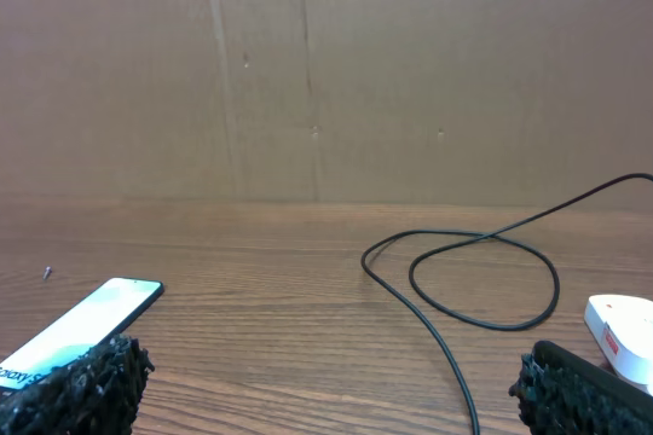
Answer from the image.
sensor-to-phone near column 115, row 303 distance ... 41.5 cm
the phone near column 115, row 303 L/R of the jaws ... left
